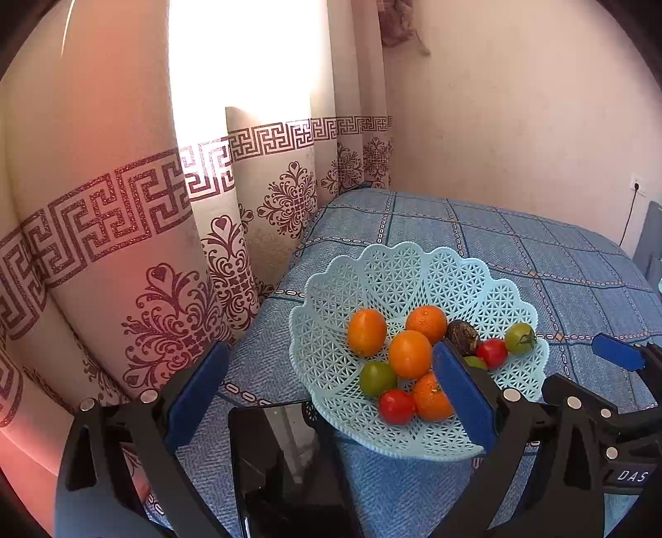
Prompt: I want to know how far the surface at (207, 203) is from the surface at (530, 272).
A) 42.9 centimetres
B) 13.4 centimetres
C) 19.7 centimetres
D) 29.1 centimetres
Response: A

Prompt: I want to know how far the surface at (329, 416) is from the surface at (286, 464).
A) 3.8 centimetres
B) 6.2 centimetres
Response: B

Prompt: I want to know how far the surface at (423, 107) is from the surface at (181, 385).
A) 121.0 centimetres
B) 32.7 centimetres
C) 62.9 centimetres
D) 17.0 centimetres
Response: A

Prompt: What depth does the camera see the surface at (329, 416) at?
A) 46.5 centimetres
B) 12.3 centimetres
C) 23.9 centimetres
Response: B

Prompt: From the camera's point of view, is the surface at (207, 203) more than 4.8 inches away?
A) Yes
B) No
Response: A

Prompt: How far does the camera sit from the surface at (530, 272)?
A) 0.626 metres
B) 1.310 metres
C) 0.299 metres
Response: C

